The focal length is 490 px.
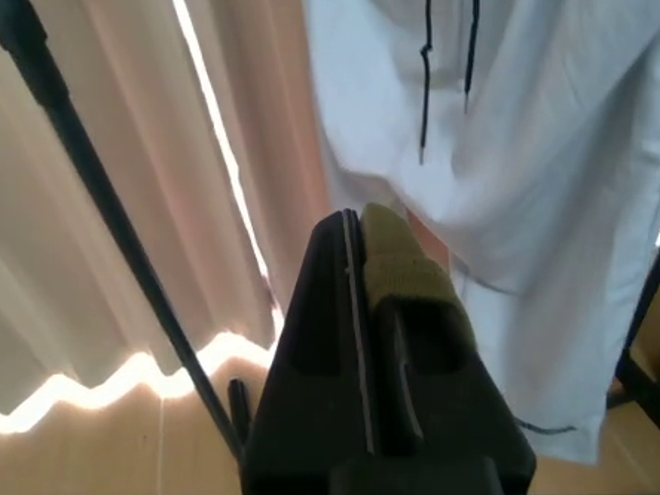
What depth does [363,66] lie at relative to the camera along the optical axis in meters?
0.515

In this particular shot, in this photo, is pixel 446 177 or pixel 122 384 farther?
pixel 122 384

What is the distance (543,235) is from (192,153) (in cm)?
51.0

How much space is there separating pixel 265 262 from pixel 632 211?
64.2cm

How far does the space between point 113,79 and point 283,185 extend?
29.7 cm

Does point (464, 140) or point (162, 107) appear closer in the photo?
point (464, 140)

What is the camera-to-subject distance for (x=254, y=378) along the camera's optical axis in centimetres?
103.2

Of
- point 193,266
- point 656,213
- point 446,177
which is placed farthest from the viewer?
point 193,266

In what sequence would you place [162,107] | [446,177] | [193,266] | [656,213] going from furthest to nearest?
1. [193,266]
2. [162,107]
3. [446,177]
4. [656,213]

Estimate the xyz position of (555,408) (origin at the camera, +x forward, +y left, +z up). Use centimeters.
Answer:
(55.4, -25.8, -18.4)

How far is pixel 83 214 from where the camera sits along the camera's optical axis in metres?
0.748

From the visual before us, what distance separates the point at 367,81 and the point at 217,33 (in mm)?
241

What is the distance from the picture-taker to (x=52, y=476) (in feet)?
3.021

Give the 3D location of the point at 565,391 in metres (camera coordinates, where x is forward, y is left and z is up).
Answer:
(0.531, -0.258, -0.158)

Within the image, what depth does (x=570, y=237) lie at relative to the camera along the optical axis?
44.0 cm

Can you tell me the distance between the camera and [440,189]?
481 millimetres

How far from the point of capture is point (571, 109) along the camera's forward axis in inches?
13.26

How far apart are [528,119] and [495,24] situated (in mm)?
81

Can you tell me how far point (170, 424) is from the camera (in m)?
0.970

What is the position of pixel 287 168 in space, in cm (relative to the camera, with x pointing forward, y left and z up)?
(79.2, 7.0, 12.9)

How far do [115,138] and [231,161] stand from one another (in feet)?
0.555

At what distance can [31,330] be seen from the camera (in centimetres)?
90.6
